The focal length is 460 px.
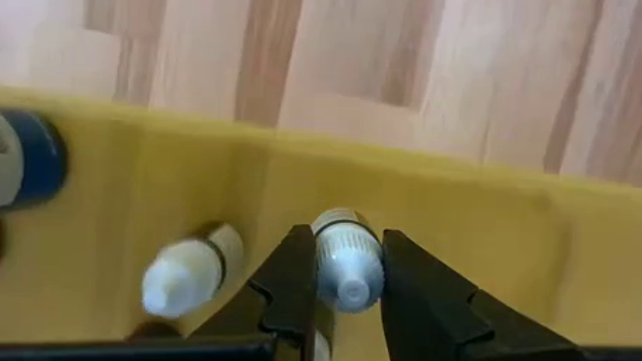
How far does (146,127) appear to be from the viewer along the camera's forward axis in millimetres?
151

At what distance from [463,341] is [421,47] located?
4.12 inches

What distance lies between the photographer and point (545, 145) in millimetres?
142

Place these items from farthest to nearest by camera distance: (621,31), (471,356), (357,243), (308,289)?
(621,31)
(357,243)
(308,289)
(471,356)

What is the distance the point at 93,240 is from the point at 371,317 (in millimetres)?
99

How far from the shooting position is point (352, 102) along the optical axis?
145 millimetres

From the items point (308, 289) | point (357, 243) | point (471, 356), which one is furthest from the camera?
point (357, 243)

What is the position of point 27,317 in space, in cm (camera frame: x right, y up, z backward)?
(-10.5, -4.9, -16.2)

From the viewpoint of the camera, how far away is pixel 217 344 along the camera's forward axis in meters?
0.037

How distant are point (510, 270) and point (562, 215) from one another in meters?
0.024

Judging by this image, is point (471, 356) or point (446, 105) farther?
point (446, 105)

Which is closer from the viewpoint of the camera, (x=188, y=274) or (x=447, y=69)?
(x=188, y=274)

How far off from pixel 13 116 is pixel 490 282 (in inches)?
6.14

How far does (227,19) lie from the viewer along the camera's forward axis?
0.145m

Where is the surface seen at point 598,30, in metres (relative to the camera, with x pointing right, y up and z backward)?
(0.084, 0.045, -0.137)

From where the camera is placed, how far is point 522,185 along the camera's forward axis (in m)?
0.144

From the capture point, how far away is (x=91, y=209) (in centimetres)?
15.5

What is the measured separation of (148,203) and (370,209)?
0.244 ft

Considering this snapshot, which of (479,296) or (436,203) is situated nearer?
(479,296)

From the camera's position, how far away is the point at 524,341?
59 mm

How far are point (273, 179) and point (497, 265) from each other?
0.077 meters

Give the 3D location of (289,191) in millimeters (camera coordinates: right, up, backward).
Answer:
(-10, -3, -150)

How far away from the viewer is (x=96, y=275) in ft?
0.519
